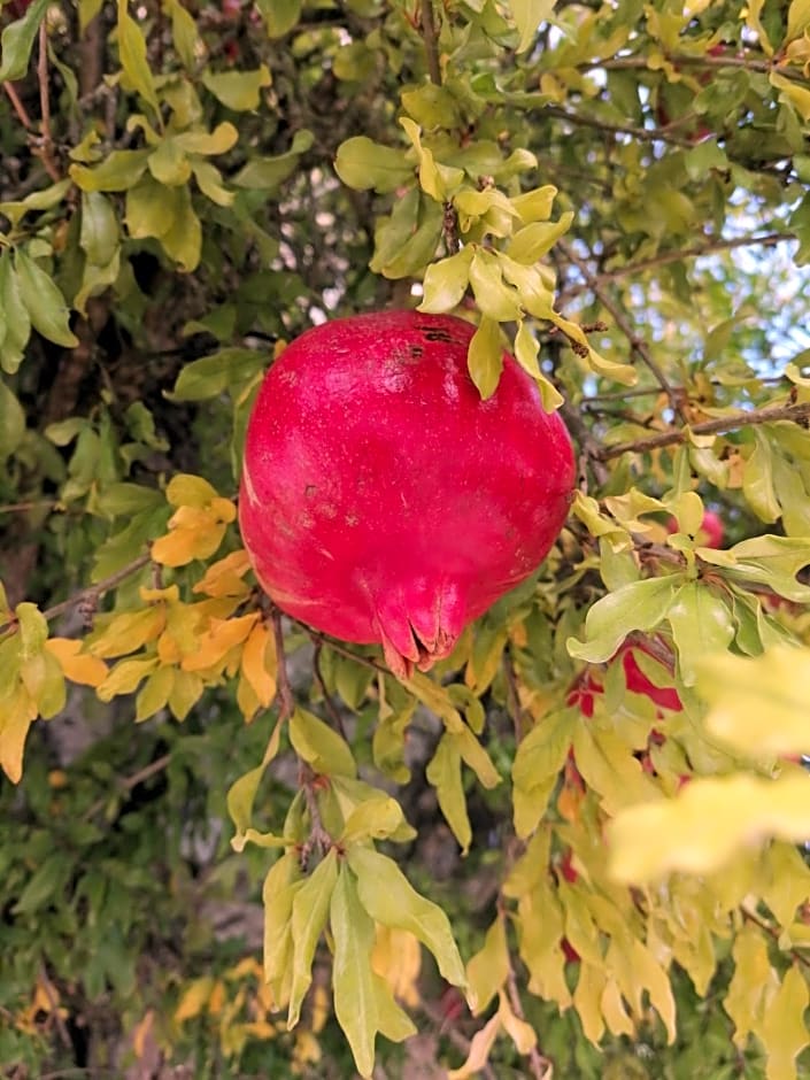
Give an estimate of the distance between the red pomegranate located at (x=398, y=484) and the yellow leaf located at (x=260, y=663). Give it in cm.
About 10.2 centimeters.
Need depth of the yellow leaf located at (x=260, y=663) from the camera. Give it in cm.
About 45.9 centimeters.
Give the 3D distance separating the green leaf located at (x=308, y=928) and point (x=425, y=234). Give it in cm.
About 20.3 centimeters.
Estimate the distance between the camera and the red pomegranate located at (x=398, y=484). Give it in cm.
About 38.6 centimeters.
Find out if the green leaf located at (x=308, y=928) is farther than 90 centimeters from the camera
No.
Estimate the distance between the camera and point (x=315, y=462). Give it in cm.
About 39.2 centimeters.
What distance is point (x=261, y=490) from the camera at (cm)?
About 40.5 centimeters.
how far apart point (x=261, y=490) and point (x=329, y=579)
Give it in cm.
About 3.2 centimeters.
